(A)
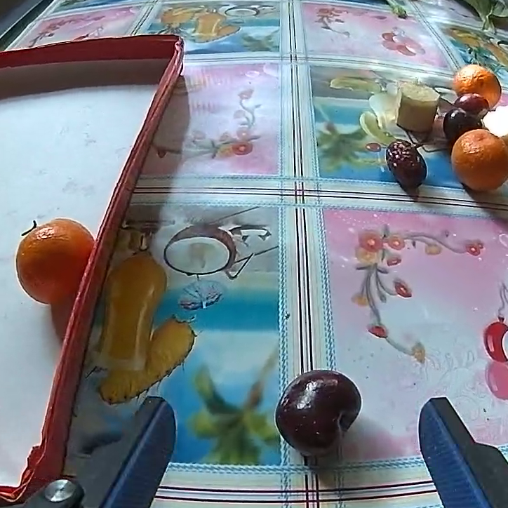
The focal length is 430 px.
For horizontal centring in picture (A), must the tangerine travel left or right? right
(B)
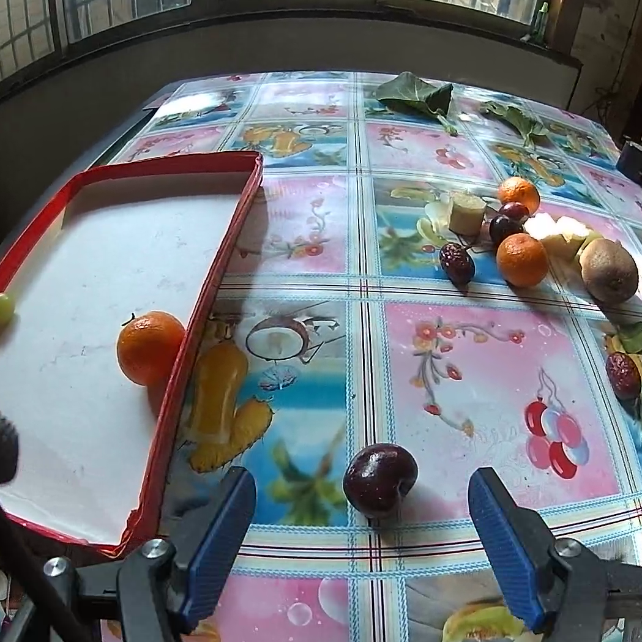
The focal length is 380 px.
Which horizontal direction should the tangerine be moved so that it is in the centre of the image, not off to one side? right
